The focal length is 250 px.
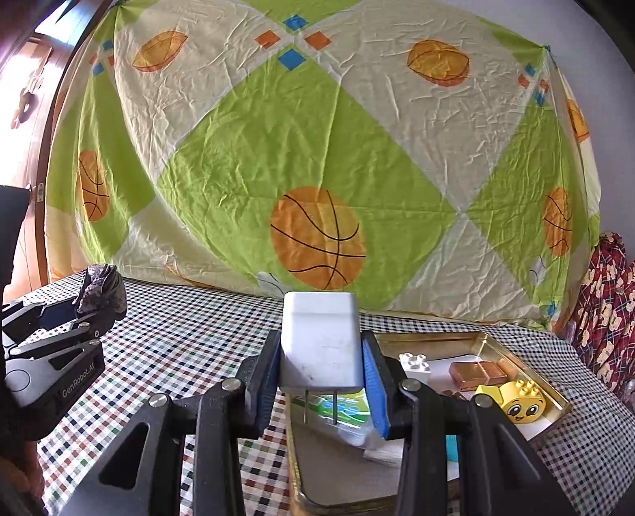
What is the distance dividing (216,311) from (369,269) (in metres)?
0.26

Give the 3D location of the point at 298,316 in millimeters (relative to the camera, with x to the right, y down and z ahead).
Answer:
(-9, 27, 113)

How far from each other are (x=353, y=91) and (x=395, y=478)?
0.49 m

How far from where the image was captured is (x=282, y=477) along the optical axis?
130 millimetres

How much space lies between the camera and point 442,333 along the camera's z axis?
0.29 m

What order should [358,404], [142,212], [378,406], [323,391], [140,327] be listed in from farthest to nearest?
[142,212] > [140,327] > [358,404] > [323,391] > [378,406]

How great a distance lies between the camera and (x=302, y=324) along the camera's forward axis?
111 millimetres

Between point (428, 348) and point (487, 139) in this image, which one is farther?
point (487, 139)

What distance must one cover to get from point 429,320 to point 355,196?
0.27 m

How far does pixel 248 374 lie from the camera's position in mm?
86

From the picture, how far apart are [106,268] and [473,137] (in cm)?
55.4

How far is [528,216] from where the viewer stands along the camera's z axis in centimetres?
37.5

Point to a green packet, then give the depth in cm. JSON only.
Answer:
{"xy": [344, 411], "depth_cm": 15.6}

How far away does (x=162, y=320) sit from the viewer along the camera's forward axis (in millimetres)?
317

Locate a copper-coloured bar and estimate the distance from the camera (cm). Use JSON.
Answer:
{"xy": [478, 374], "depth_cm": 23.6}

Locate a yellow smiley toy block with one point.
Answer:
(518,401)

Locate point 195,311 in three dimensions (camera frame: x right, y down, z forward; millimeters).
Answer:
(-200, 86, 366)

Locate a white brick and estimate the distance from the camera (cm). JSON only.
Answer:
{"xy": [415, 363], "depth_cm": 22.8}

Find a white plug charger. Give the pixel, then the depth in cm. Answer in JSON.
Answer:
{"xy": [319, 344], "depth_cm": 10.6}

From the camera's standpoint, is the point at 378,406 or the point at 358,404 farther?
the point at 358,404

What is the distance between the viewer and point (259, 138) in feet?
1.17

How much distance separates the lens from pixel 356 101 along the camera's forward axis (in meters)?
0.35

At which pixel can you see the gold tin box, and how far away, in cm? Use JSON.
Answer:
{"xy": [474, 338], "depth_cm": 30.1}
